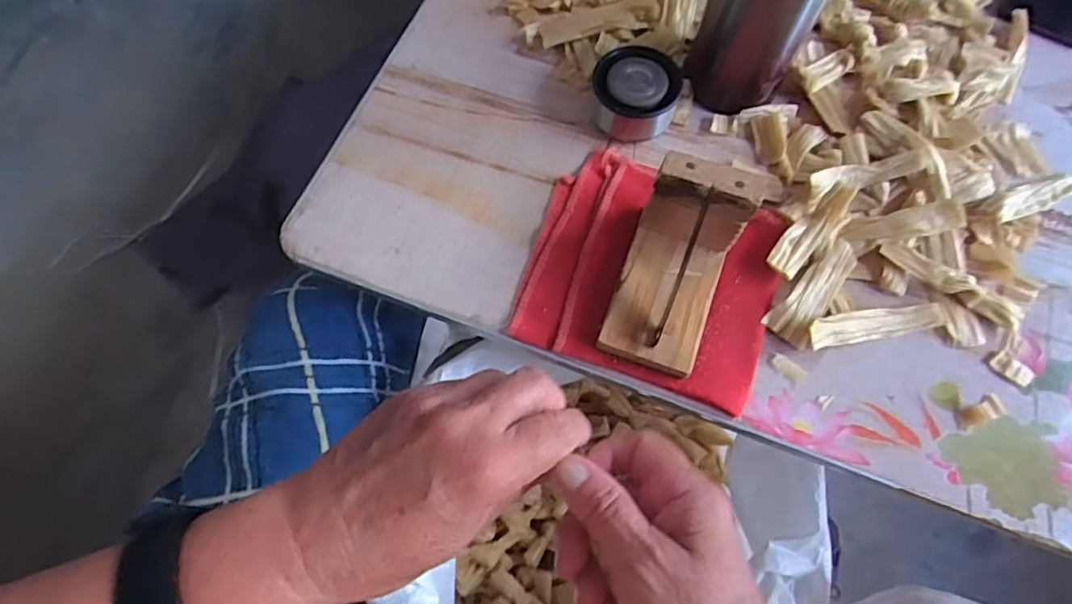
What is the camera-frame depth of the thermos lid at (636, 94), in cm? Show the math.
Opposite edges: (636, 45), (636, 142)
True size across the line of sight ≈ 7.1 cm
Apparent size = 142 - 45 = 97 px
Focal length ≈ 590 px
Depth = focal length * true size / apparent size = 590 * 7.1 / 97 = 43.2 cm
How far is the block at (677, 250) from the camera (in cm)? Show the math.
Opposite edges: (726, 164), (648, 366)
True size across the line of sight ≈ 13.2 cm
Apparent size = sqrt((726 - 648)^2 + (366 - 164)^2) = 217 px
Depth = focal length * true size / apparent size = 590 * 13.2 / 217 = 35.9 cm
